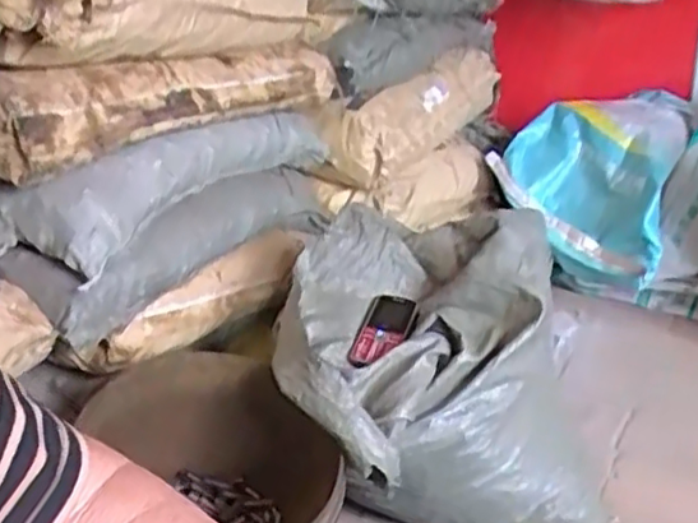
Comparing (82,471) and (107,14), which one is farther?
(107,14)

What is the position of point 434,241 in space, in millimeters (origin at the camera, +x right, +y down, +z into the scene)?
(107, -25, 983)

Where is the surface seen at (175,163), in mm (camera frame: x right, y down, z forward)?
(-206, -116, 938)

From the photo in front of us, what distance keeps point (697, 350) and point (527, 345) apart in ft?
2.05

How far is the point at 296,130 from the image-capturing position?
3.669ft

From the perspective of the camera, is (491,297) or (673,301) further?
(673,301)

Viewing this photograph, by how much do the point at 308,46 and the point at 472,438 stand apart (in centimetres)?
57.0

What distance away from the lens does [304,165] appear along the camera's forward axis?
118.3 cm

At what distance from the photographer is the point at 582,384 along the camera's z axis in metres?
1.56

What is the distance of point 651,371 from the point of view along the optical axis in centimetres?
144.7

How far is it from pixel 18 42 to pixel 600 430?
96.3 cm

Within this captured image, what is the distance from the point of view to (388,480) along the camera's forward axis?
2.550ft

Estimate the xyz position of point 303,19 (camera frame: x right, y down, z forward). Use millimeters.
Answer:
(-60, -314, 1022)

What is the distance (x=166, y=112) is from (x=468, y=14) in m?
0.79

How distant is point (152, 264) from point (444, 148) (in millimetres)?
626

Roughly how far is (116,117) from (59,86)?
0.07 m

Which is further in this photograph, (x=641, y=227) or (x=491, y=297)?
(x=641, y=227)

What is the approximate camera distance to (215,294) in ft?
3.39

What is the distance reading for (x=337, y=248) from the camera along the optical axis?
0.96m

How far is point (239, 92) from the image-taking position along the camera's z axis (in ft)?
3.14

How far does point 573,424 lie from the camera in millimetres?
1244

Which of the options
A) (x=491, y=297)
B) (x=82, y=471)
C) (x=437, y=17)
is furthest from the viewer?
(x=437, y=17)

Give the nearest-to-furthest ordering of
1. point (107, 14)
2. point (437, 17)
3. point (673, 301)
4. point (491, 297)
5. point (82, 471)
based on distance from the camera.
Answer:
point (82, 471) → point (107, 14) → point (491, 297) → point (437, 17) → point (673, 301)
